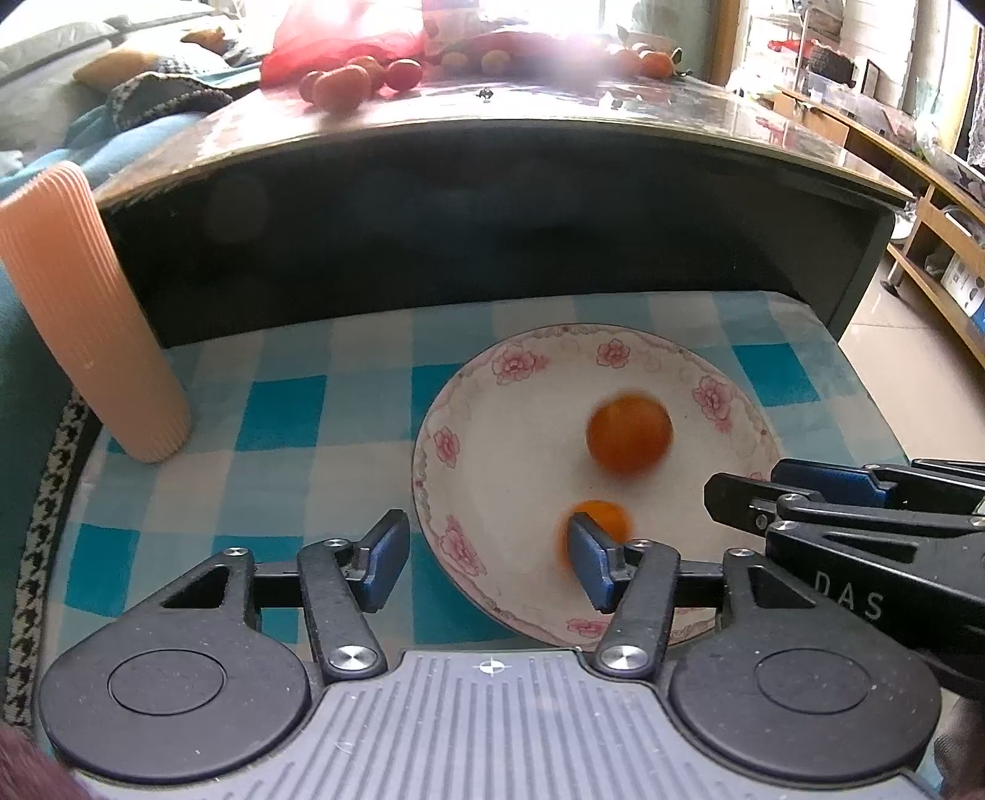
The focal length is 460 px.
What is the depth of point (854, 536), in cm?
8.2
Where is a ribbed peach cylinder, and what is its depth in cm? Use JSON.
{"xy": [104, 348], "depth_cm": 17.3}
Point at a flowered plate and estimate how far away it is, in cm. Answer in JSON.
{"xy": [504, 462], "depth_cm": 23.7}
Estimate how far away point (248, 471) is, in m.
0.24
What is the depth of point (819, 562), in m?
0.08
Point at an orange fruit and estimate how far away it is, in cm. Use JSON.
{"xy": [631, 431], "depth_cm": 20.8}
